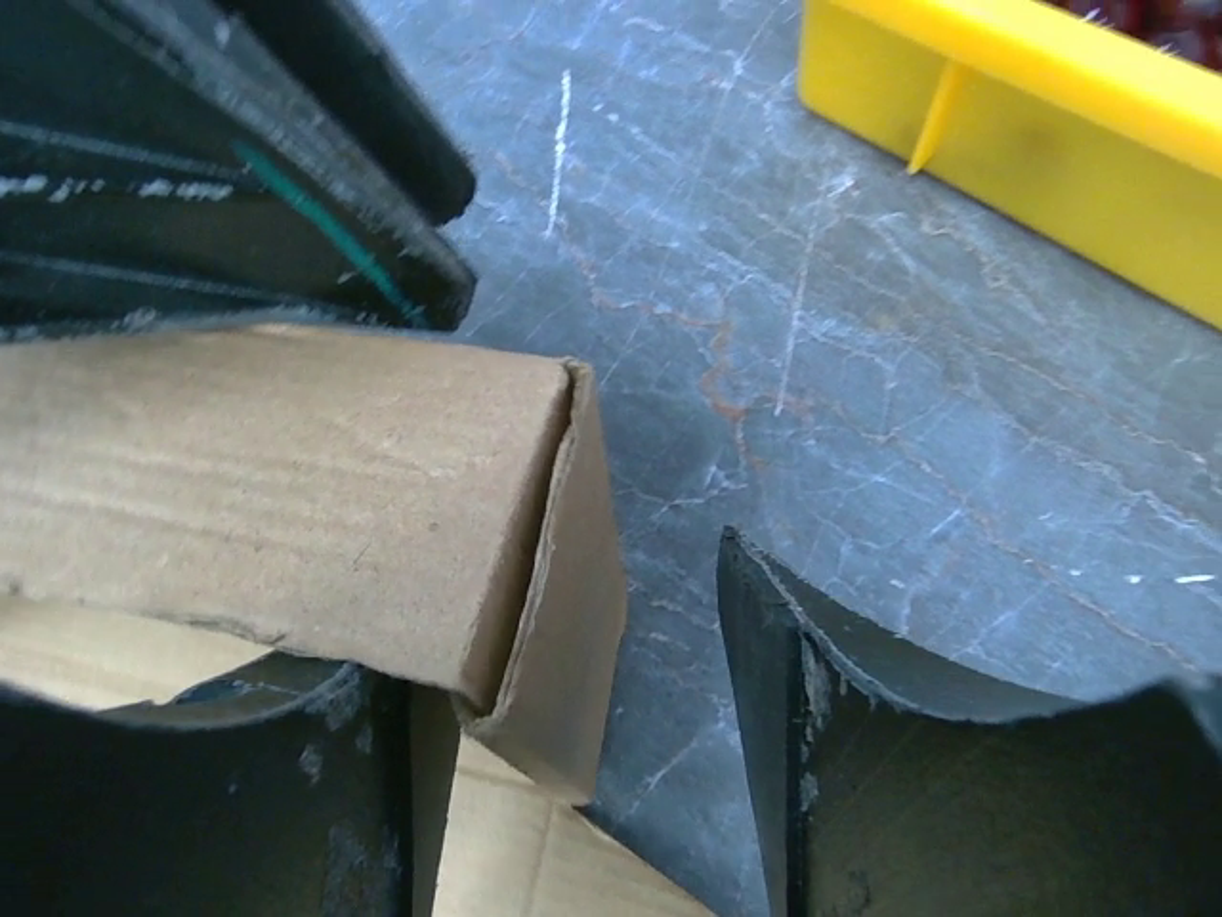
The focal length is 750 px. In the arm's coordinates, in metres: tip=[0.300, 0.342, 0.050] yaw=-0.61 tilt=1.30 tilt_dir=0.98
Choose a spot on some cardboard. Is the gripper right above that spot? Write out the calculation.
Cardboard: pixel (388, 505)
Going straight down, the gripper lands at: (596, 551)
Error right in the image ≈ -0.021 m
Error up in the image ≈ -0.010 m, ignoring height (the point only appears above the landing spot because of the viewpoint)
Image right, in the arm's axes = (cos(yaw), sin(yaw)) = (cos(-0.61), sin(-0.61)) = (0.820, -0.573)
Image up, in the arm's axes = (-sin(yaw), cos(yaw)) = (0.573, 0.820)
Move = error right × image right + error up × image up = -0.021 × (0.820, -0.573) + (-0.010) × (0.573, 0.820) = (-0.023, 0.004) m
New position = tip + move = (0.300, 0.342) + (-0.023, 0.004) = (0.277, 0.346) m
Length of the move = √((-0.023)² + 0.004²) = 0.023 m
Lined up (within 0.02 m)? 0.023 ≥ 0.02, so no
